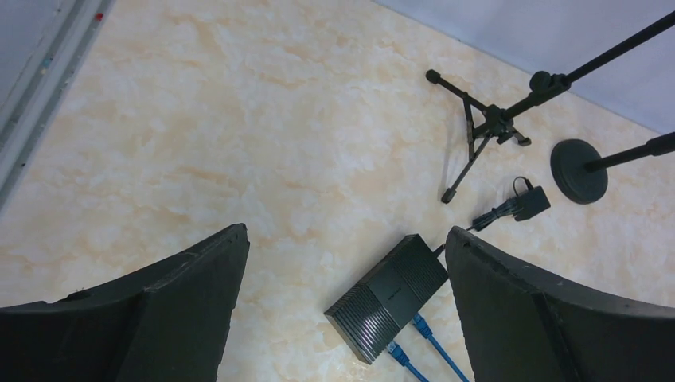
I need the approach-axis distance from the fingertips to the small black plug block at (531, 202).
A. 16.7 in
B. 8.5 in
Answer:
B
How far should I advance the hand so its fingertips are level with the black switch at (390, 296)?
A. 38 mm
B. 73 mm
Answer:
B
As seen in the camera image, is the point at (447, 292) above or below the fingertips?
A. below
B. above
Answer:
A
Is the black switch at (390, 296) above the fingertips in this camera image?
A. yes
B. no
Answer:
B
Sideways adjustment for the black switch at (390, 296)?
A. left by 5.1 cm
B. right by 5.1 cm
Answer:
B
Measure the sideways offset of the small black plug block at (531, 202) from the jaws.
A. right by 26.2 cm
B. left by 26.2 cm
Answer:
A
